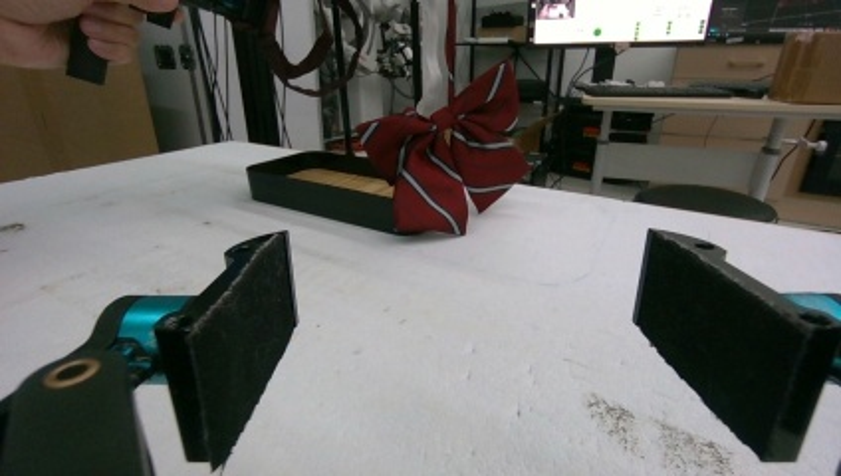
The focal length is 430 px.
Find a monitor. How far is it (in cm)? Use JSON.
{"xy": [574, 22], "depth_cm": 154.2}
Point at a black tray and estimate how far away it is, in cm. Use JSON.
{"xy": [360, 209], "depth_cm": 35.0}
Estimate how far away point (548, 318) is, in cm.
23.5
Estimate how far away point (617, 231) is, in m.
0.348
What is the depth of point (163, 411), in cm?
17.5
